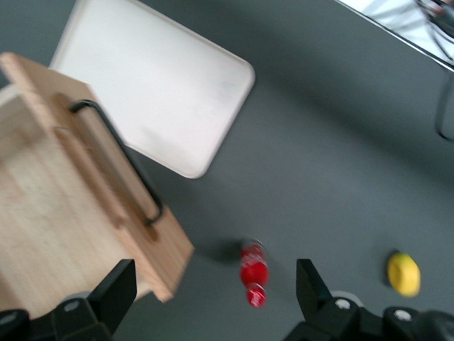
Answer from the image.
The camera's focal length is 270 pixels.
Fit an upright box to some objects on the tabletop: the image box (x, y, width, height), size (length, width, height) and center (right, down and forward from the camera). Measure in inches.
- red bottle: [240, 239, 29, 69]; [2.0, 1.5, 7.5]; [2.0, 7.1, 20.3] in
- yellow lemon: [387, 252, 34, 45]; [3.2, 1.8, 2.1]; [14.8, 8.6, 22.7] in

